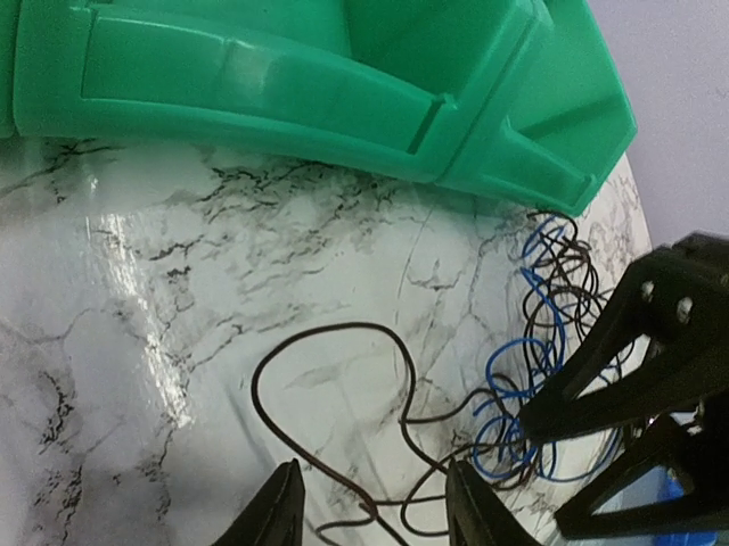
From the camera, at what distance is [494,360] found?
0.178m

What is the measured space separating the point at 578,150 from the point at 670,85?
428 mm

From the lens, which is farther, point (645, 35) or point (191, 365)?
point (645, 35)

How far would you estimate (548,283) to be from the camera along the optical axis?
219 millimetres

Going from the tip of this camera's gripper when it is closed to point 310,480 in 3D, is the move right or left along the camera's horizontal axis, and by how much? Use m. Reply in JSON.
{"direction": "left", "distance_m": 0.021}

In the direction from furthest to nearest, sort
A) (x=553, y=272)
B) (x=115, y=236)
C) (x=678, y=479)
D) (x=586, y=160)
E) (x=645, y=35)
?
(x=645, y=35)
(x=553, y=272)
(x=586, y=160)
(x=678, y=479)
(x=115, y=236)

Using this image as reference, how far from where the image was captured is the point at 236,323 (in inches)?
4.21

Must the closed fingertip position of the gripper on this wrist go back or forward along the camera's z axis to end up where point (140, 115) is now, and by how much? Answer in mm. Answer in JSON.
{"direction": "back", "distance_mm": 28}

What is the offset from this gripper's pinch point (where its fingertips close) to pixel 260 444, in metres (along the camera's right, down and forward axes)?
(-0.034, -0.004, 0.013)

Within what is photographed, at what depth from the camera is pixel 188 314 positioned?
0.099 meters

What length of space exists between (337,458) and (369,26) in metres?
0.165

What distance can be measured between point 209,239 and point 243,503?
8.0 cm

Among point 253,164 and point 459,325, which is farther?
point 459,325

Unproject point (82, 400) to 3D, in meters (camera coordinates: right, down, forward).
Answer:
(-0.075, 0.031, 0.077)

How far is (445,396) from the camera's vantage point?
6.08 inches

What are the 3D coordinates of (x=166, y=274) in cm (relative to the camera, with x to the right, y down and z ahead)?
(-5.7, -0.2, 9.6)

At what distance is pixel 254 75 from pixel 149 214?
5.0 cm

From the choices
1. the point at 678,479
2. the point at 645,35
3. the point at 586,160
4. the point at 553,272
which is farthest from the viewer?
the point at 645,35

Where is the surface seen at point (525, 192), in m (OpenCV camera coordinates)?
(0.066, -0.038, 0.153)

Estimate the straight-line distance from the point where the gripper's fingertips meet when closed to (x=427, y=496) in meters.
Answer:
0.065

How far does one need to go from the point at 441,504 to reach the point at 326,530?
57mm

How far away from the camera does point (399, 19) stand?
0.395ft

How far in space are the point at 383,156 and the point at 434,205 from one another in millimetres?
65

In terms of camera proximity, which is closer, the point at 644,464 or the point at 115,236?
the point at 115,236

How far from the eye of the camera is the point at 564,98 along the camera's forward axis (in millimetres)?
186

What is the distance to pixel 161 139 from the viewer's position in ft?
0.242

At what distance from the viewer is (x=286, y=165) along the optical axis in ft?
0.405
